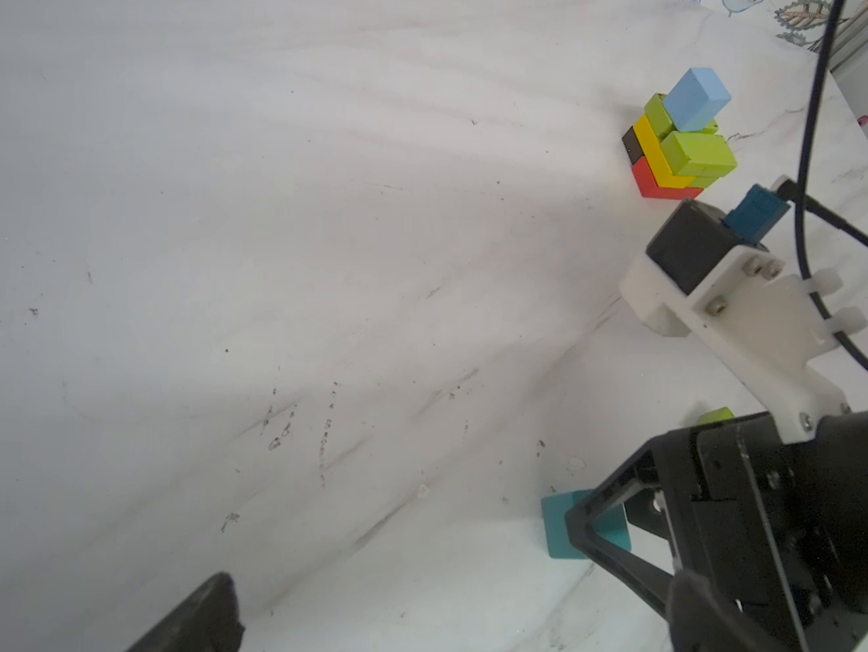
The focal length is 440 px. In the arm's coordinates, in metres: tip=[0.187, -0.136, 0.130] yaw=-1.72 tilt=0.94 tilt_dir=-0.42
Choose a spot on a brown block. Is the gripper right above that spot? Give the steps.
Brown block: pixel (634, 147)
Where the gripper would land: (357, 582)
Offset right in the image ≈ 0.211 m
Offset up in the image ≈ 0.315 m
Image right, in the arm's axes = (cos(yaw), sin(yaw)) = (cos(-1.72), sin(-1.72)) = (-0.149, -0.989)
Image up, in the arm's axes = (-sin(yaw), cos(yaw)) = (0.989, -0.149)
Move = offset right * image right + offset up * image up = 0.211 * (-0.149, -0.989) + 0.315 * (0.989, -0.149) = (0.280, -0.256) m
Goal = tip + move = (0.187, -0.136) + (0.280, -0.256) = (0.467, -0.392) m
Distance to move = sqrt(0.280^2 + (-0.256)^2) = 0.379 m
Lined up (within 0.02 m)? 0.379 >= 0.02, so no
